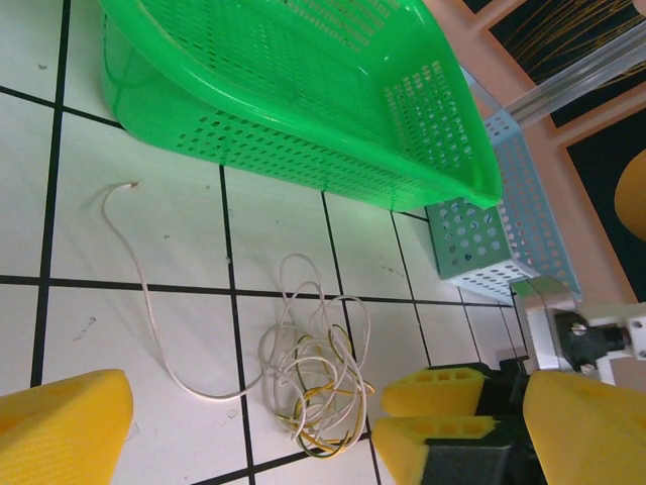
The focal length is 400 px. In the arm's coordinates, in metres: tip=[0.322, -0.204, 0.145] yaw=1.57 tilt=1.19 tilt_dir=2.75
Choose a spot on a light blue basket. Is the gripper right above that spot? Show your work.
Light blue basket: at (497, 247)
Spot straight below the gripper: (115, 439)
Error right in the picture: about 0.283 m
Error up in the picture: about 0.187 m
Picture right, in the arm's axes = (cos(yaw), sin(yaw)) = (cos(1.57), sin(1.57)) = (0.001, 1.000)
Picture up, in the arm's axes = (-sin(yaw), cos(yaw)) = (-1.000, 0.001)
Move = error right * picture right + error up * picture up = 0.283 * (0.001, 1.000) + 0.187 * (-1.000, 0.001) = (-0.187, 0.283) m
Goal = tip + move = (0.322, -0.204) + (-0.187, 0.283) = (0.135, 0.079) m
Length of the move = sqrt((-0.187)^2 + 0.283^2) = 0.339 m
Lined up (within 0.02 m)? 0.339 >= 0.02, so no
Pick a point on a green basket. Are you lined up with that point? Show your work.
Green basket: at (339, 96)
Spot straight below the gripper: (115, 439)
Error right in the picture: about 0.131 m
Error up in the picture: about 0.339 m
Picture right, in the arm's axes = (cos(yaw), sin(yaw)) = (cos(1.57), sin(1.57)) = (0.001, 1.000)
Picture up, in the arm's axes = (-sin(yaw), cos(yaw)) = (-1.000, 0.001)
Move = error right * picture right + error up * picture up = 0.131 * (0.001, 1.000) + 0.339 * (-1.000, 0.001) = (-0.339, 0.131) m
Goal = tip + move = (0.322, -0.204) + (-0.339, 0.131) = (-0.017, -0.073) m
Length of the move = sqrt((-0.339)^2 + 0.131^2) = 0.363 m
Lined up (within 0.02 m)? 0.363 >= 0.02, so no
